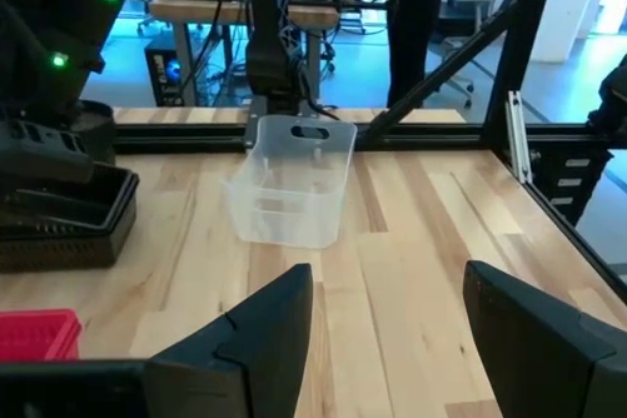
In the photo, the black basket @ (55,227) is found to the left of the gripper.
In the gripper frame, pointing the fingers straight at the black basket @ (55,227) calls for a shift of 12.1 inches left and 3.8 inches down.
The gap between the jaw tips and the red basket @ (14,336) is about 13.0 inches.
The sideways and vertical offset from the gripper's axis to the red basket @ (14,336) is 10.3 inches left and 5.3 inches down.
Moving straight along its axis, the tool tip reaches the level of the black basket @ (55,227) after 10.8 inches.
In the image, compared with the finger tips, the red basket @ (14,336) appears lower.
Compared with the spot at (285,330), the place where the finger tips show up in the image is higher.
